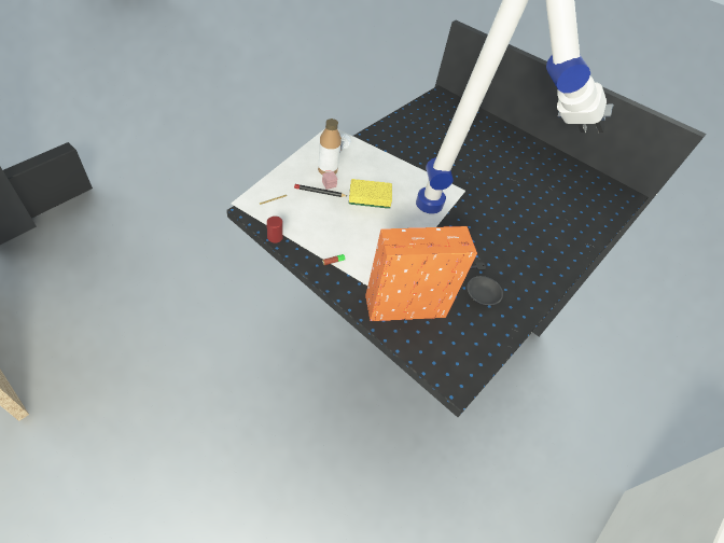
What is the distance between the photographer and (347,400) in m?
1.66

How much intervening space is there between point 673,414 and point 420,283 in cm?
139.3

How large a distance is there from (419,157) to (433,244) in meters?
0.56

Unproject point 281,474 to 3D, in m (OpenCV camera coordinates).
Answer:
(-0.250, 0.632, 1.475)

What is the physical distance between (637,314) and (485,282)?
127.8cm

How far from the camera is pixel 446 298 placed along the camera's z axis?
97.3 cm

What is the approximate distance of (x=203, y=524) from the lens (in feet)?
4.46

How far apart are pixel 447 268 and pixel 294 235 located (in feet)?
1.30

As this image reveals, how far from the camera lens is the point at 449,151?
1.08 m

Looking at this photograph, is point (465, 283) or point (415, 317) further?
point (465, 283)

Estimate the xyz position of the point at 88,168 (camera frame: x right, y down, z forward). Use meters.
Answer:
(-1.306, -0.493, 2.188)

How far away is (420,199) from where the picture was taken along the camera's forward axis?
3.936 feet

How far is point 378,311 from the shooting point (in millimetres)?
977

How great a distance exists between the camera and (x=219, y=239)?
2019 millimetres

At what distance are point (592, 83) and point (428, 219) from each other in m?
0.44

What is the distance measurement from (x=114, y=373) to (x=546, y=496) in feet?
4.82

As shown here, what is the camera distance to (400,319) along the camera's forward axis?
39.85 inches

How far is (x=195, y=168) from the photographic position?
7.459 ft

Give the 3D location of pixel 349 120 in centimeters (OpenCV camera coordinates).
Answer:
(-7.1, -83.4, 265.2)
